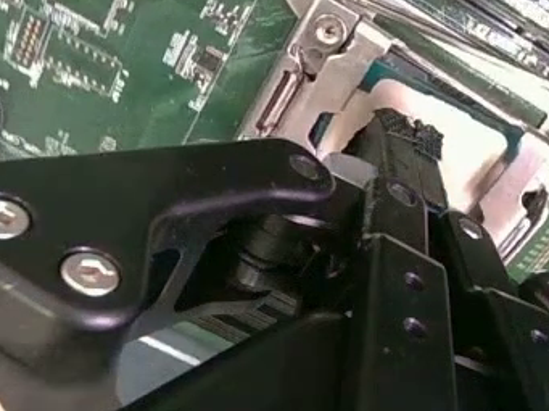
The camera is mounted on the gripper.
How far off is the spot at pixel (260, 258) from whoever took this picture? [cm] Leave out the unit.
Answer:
10.8
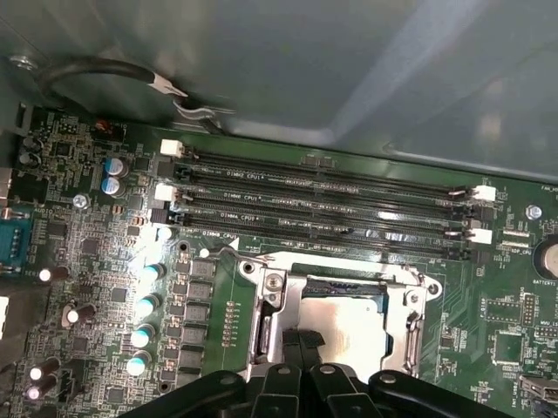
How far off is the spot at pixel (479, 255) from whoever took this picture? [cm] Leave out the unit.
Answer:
16.3
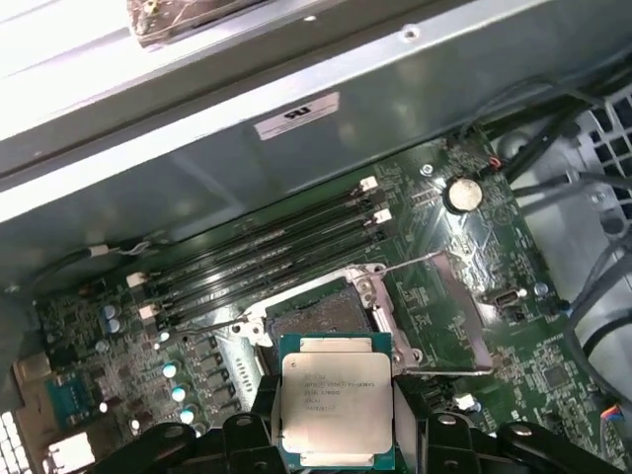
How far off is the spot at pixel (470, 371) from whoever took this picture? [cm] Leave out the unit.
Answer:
23.2
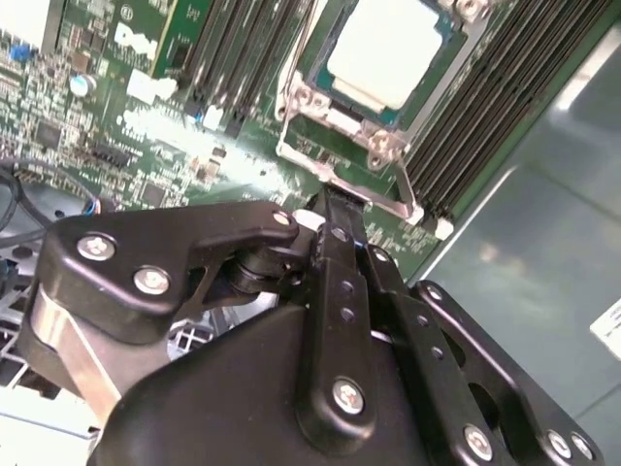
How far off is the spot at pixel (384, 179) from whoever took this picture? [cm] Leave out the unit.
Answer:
21.4
